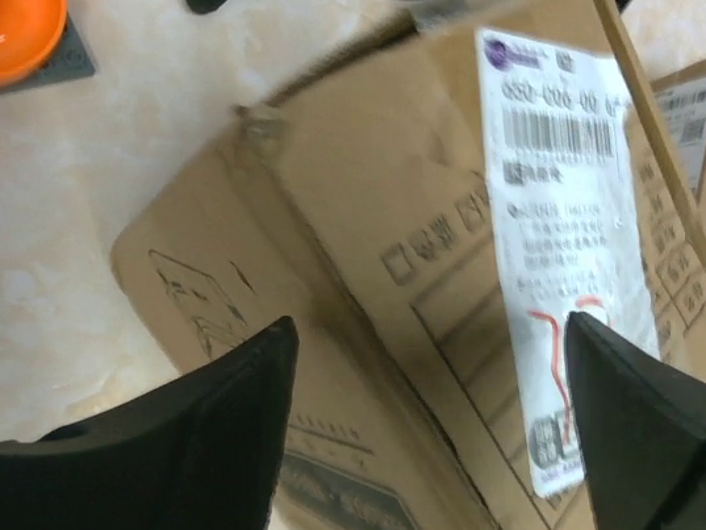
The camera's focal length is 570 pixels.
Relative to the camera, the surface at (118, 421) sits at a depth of nine centimetres.
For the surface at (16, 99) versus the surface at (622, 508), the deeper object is the surface at (16, 99).
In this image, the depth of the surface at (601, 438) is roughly twelve centimetres.
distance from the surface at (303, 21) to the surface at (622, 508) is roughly thirty-seven centimetres
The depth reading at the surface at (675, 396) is nine centimetres.
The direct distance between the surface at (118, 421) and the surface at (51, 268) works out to twenty-seven centimetres.
